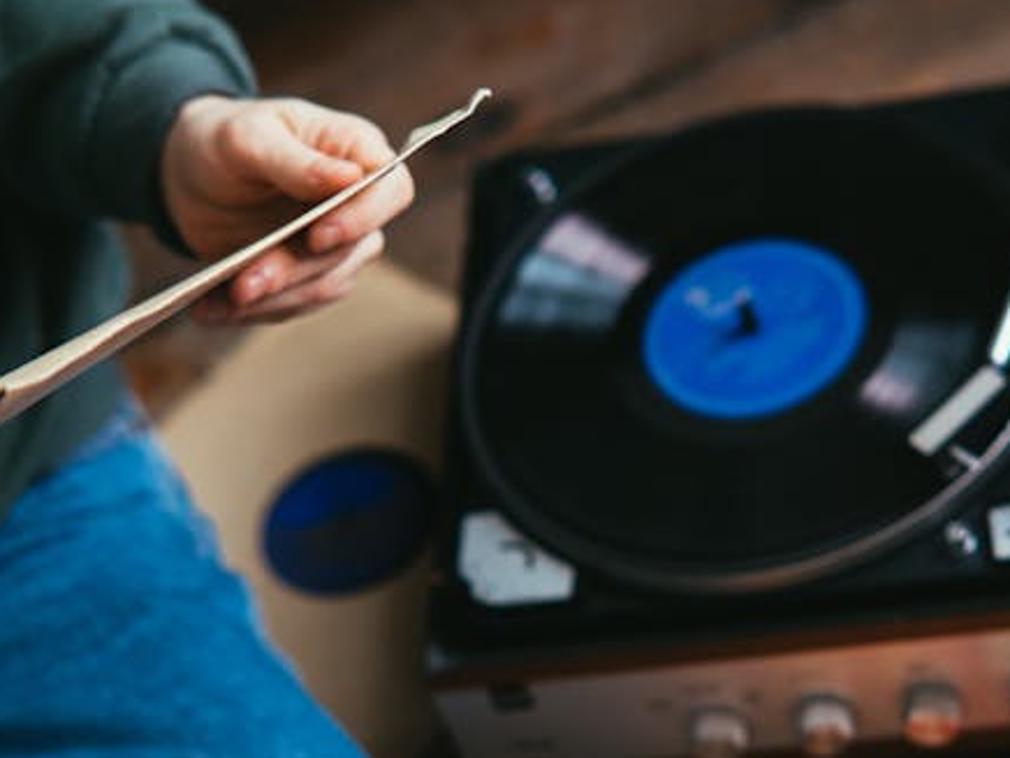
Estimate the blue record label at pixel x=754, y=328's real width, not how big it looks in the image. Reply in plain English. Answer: The blue record label at pixel x=754, y=328 is roughly 9.1 cm across.
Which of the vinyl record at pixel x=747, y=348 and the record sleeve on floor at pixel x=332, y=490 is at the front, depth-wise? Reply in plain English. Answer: Looking at the vinyl record at pixel x=747, y=348 and the record sleeve on floor at pixel x=332, y=490, what sits nearer the lens is the vinyl record.
